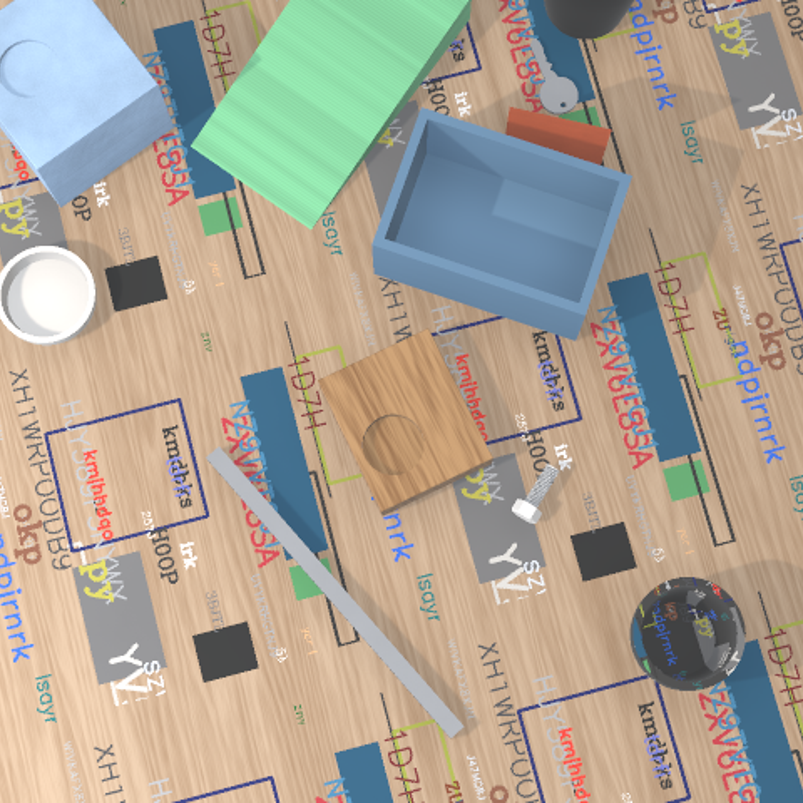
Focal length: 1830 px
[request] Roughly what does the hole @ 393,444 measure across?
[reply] Roughly 39 mm.
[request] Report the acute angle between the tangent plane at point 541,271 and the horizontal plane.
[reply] Roughly 0 degrees.
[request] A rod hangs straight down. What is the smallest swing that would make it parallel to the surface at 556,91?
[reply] Roughly 90 degrees.
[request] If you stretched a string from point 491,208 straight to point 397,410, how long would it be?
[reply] Roughly 152 mm.
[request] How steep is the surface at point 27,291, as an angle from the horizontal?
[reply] Roughly 0 degrees.
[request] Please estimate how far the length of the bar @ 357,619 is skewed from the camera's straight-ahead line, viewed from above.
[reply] Roughly 40 degrees.
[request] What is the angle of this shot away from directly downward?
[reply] Roughly 11 degrees.
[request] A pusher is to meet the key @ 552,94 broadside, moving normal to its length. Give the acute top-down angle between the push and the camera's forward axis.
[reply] Roughly 77 degrees.
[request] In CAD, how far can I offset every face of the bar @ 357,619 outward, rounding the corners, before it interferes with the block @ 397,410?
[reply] Roughly 48 mm.
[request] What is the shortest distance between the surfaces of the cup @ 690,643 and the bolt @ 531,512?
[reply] Roughly 82 mm.
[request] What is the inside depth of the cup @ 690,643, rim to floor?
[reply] Roughly 45 mm.
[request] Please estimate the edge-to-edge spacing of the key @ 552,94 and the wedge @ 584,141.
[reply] Roughly 10 mm.
